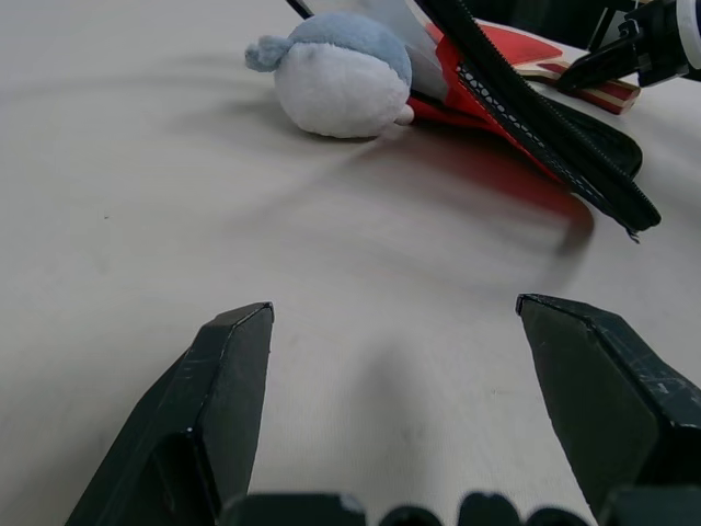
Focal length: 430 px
**Looking at this photo, is the surface at column 279, row 233 farther from the camera than the surface at column 172, row 389? True or false?**
true

**Depth reading at the surface at column 605, row 273? No need to be exact.**
20 centimeters

**Distance of the surface at column 134, row 414 from the lens? No need to be exact.**
6 centimeters

**In terms of distance to the camera, which is greater: the surface at column 628, row 57 or the surface at column 276, row 226?**
the surface at column 628, row 57

